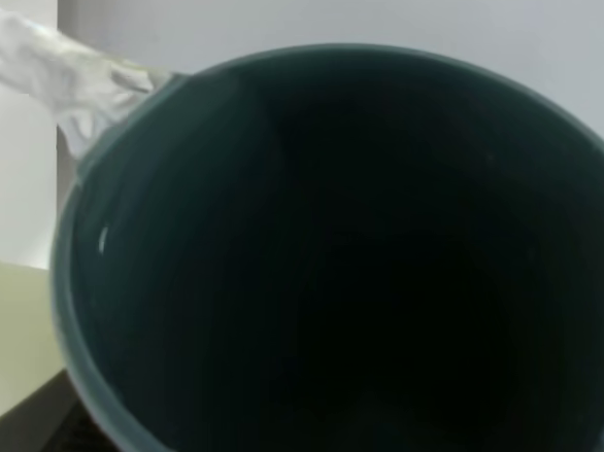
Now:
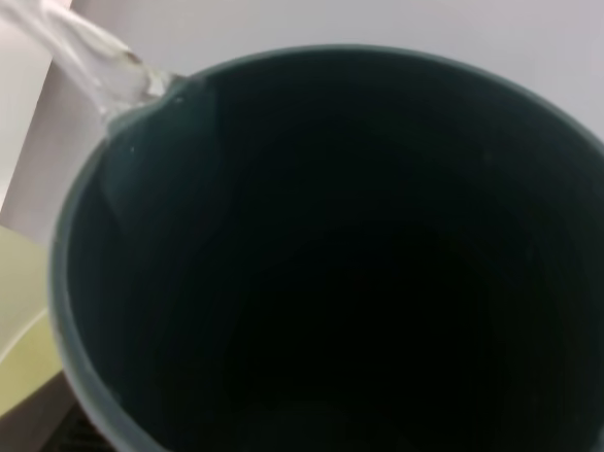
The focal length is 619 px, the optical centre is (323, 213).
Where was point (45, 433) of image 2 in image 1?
on the gripper
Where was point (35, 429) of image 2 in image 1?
on the gripper
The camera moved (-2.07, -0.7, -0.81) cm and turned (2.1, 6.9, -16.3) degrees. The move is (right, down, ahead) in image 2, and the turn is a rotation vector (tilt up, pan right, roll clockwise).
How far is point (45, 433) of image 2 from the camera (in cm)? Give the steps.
Match in image 1: it moves with the camera, so can't triangulate
Estimated depth ≈ 8.7 cm
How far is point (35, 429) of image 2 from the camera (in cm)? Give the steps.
Match in image 1: it moves with the camera, so can't triangulate
Estimated depth ≈ 8.5 cm
